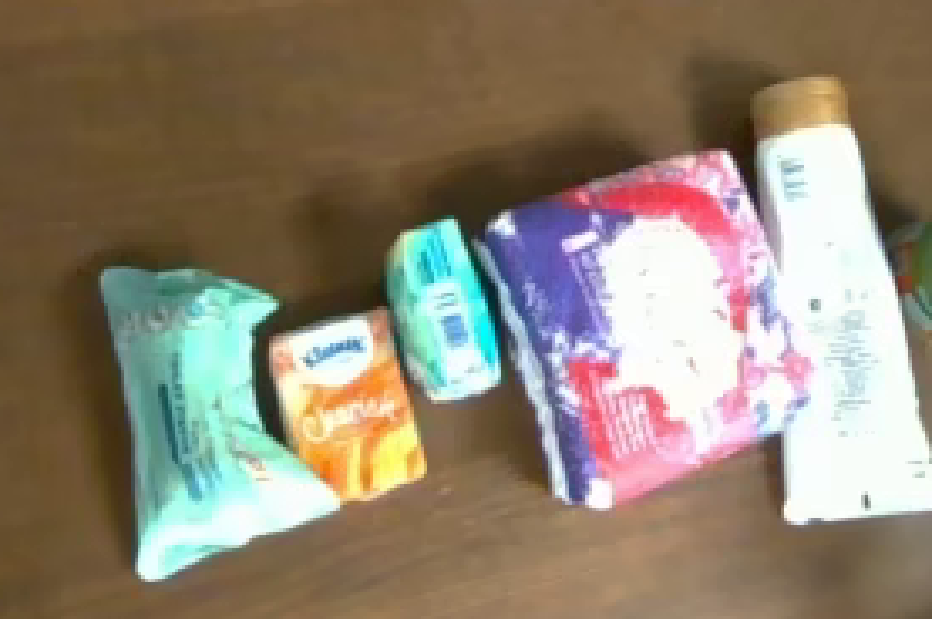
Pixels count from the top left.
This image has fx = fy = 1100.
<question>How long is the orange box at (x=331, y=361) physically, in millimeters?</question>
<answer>76 millimeters</answer>
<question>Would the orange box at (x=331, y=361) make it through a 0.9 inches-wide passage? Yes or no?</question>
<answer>no</answer>
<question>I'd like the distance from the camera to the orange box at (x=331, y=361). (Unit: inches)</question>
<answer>18.7 inches</answer>
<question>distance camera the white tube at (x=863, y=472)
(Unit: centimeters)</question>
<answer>52.0 centimeters</answer>
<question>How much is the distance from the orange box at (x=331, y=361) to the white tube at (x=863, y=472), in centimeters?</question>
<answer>25.7 centimeters</answer>
